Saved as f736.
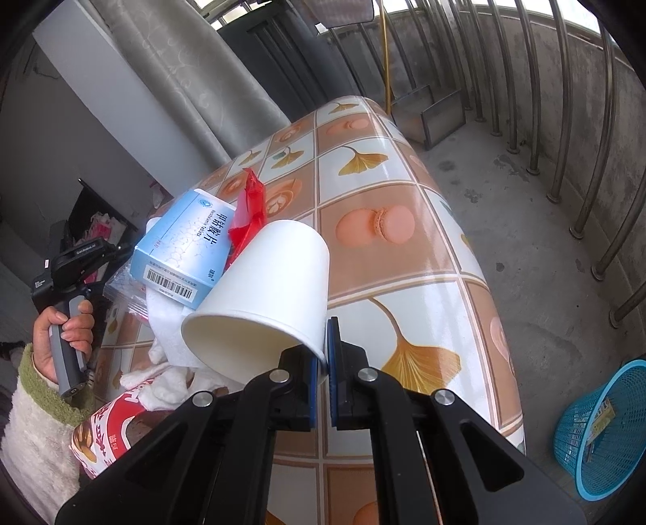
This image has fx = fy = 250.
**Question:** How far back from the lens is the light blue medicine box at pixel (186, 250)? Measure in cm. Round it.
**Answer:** 17 cm

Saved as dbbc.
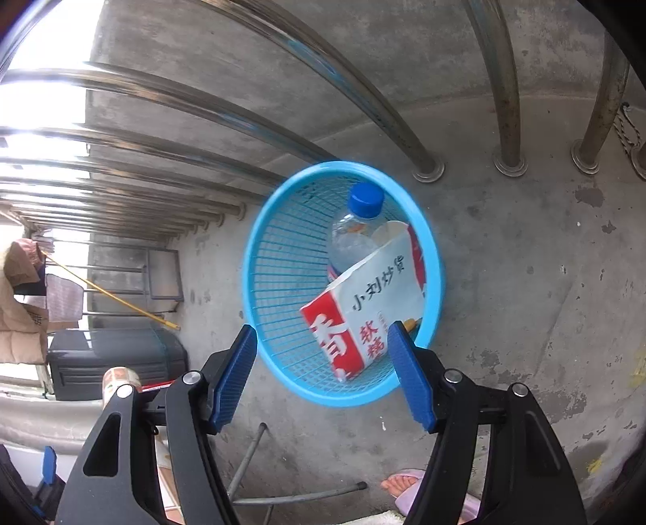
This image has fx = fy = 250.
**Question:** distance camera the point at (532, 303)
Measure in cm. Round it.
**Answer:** 26 cm

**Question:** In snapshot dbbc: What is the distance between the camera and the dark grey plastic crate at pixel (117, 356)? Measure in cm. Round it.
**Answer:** 81 cm

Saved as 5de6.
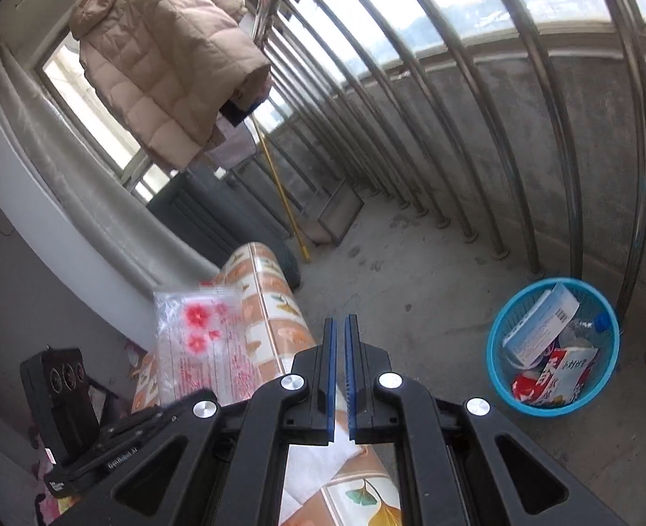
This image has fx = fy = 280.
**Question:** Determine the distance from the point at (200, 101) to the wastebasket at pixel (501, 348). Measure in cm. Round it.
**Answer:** 99 cm

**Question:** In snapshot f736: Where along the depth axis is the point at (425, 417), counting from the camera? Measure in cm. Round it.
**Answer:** 6 cm

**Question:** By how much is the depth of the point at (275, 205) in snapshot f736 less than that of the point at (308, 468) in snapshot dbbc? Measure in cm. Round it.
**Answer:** 25 cm

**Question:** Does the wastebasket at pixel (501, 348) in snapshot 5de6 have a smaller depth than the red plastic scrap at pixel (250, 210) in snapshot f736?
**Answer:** no

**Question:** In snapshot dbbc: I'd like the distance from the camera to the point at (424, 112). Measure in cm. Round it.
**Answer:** 37 cm

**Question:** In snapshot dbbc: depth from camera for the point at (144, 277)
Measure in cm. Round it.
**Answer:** 139 cm

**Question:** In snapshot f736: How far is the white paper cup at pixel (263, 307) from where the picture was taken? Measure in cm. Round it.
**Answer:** 9 cm

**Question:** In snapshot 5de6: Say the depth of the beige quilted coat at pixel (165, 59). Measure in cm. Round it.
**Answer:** 65 cm

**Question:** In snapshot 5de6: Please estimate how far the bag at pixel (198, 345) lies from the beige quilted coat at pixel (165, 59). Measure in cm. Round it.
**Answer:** 96 cm

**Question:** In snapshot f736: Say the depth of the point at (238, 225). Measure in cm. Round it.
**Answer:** 21 cm

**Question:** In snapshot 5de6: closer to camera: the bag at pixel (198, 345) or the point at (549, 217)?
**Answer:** the bag at pixel (198, 345)

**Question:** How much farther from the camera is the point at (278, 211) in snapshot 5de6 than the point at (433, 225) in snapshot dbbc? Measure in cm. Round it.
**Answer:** 143 cm

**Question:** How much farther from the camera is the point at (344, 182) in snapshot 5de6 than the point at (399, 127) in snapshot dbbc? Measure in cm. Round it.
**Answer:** 118 cm

